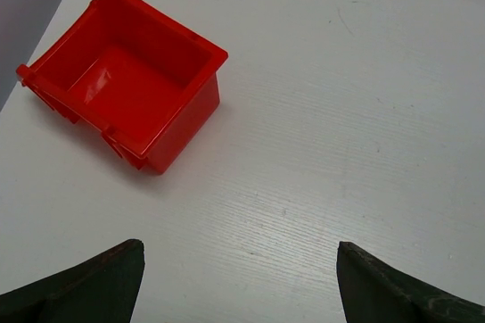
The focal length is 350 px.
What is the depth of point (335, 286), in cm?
33.1
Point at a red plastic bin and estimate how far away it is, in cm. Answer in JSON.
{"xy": [127, 71], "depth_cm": 38.4}
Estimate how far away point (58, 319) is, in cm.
8.6
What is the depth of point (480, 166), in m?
0.362
